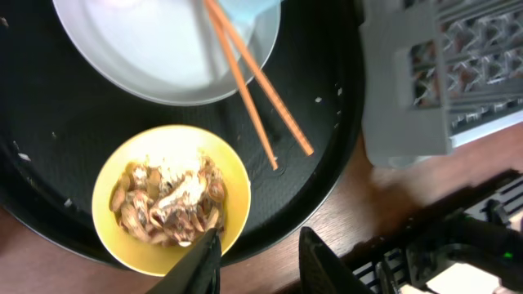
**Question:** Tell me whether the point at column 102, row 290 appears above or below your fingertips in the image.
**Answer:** below

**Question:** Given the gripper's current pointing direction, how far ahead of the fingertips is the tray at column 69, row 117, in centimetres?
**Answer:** 13.8 cm

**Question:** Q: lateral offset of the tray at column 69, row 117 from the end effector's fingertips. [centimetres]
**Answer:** 16.1 cm left

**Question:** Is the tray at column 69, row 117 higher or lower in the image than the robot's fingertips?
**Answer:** higher

